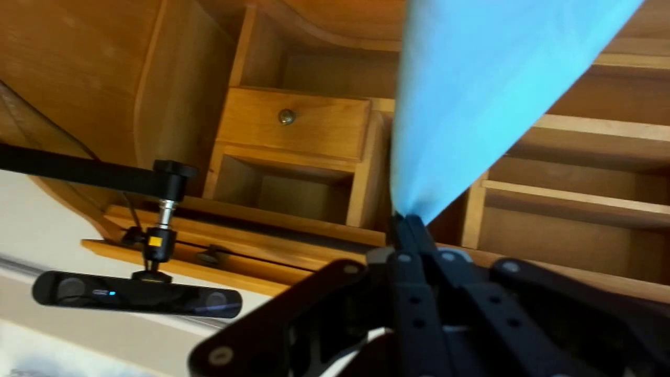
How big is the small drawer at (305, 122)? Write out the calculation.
True span ≈ 20.0 cm
Edges: (223, 113), (365, 130)
Span in pixels = √((365 - 223)² + (130 - 113)²) = 143 px
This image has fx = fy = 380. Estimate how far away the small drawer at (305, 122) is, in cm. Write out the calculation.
Distance from the camera = focal length × true span / span in pixels = 380 × 20.0 / 143 = 53.1 cm
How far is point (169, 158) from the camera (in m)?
0.573
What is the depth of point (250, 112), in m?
0.521
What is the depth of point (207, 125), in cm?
63.5
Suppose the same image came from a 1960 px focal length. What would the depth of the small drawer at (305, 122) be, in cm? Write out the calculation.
Distance from the camera = focal length × true span / span in pixels = 1960 × 20.0 / 143 = 274.1 cm
